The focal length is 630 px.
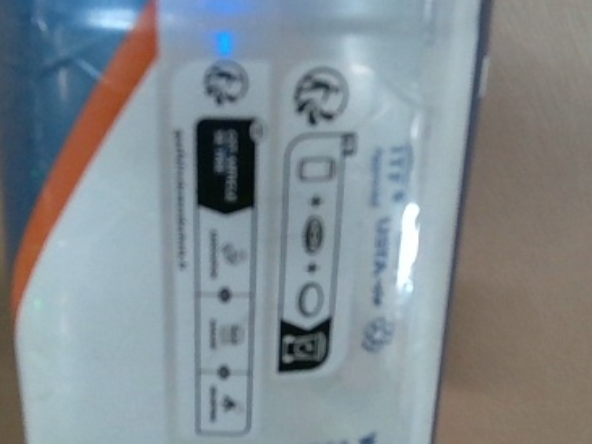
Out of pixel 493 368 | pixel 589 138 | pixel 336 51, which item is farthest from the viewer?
pixel 493 368

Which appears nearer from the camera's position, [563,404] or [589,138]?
[589,138]

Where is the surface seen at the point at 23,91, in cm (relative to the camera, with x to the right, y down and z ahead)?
(-3.4, -1.6, 7.8)

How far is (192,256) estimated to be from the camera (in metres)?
0.078

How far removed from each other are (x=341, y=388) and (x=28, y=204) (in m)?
0.049

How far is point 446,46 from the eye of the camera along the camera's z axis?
84 mm

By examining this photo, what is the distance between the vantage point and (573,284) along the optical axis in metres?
0.179

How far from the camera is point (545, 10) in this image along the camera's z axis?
156mm

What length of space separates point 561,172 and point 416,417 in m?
0.096

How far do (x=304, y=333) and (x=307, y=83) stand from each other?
0.032 meters

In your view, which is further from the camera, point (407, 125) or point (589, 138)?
point (589, 138)

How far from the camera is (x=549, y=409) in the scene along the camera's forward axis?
7.59 inches

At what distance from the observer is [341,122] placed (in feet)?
0.251

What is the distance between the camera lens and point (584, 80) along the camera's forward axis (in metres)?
0.160

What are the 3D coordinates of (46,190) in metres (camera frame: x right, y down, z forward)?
(-0.032, -0.004, 0.079)

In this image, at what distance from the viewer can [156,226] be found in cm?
7.7

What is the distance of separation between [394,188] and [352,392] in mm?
29

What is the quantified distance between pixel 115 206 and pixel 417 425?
60mm

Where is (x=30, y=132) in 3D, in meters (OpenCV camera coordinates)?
(-0.034, -0.011, 0.079)

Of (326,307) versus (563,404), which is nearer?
(326,307)

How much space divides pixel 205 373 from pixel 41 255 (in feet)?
0.088

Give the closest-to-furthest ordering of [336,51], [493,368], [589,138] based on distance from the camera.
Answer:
[336,51]
[589,138]
[493,368]

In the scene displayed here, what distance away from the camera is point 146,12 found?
2.76 inches
